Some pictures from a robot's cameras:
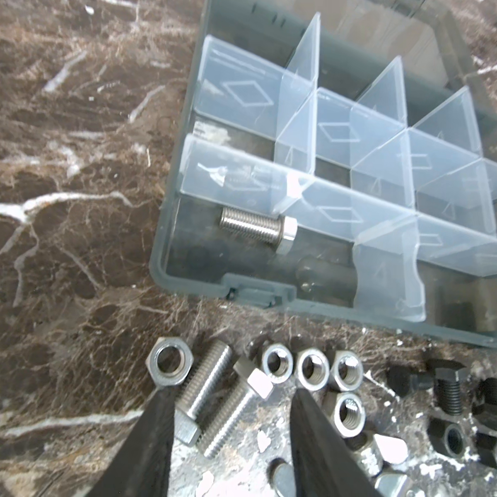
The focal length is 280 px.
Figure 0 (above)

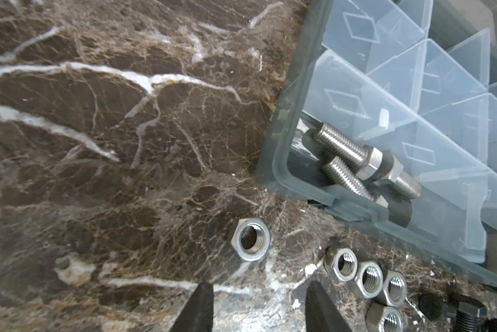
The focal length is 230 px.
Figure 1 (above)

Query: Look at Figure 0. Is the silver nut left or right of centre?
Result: left
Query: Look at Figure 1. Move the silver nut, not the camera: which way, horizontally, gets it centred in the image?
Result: left
